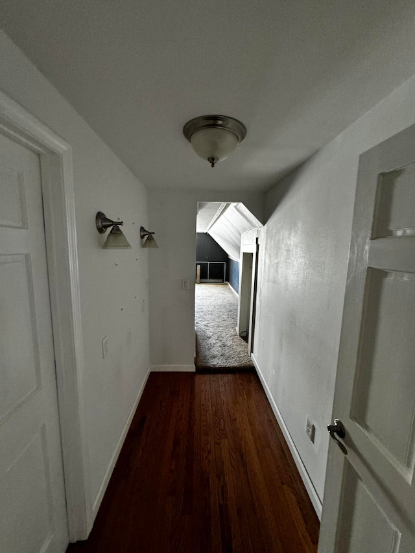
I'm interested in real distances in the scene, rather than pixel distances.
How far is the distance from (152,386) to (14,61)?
263 centimetres

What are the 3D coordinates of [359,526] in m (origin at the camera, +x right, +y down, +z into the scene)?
(0.53, 0.87, 0.78)

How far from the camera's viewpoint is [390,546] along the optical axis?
64 cm

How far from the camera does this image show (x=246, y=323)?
13.1 ft

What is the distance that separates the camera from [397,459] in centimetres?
64

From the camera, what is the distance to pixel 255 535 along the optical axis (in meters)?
1.21

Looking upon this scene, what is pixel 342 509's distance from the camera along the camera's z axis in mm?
853

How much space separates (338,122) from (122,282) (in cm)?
164

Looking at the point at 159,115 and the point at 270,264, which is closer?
the point at 159,115

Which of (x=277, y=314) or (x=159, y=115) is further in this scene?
(x=277, y=314)

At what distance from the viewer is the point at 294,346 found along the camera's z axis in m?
1.72

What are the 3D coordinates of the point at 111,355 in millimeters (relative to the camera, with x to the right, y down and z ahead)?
(-647, 532, 1501)

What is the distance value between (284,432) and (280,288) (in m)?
1.21

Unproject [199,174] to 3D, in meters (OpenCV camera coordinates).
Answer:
(-0.07, -0.88, 1.92)

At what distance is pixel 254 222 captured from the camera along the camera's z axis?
9.45 ft

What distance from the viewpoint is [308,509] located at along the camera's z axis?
134 centimetres

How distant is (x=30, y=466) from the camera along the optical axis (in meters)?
0.89

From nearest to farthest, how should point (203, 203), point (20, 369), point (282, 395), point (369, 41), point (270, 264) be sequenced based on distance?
point (369, 41)
point (20, 369)
point (282, 395)
point (270, 264)
point (203, 203)

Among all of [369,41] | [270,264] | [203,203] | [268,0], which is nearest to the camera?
[268,0]

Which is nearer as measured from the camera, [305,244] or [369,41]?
[369,41]

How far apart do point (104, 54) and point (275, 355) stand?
2.29m

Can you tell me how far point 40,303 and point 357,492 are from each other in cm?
140

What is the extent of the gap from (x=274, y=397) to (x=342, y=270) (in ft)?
5.15
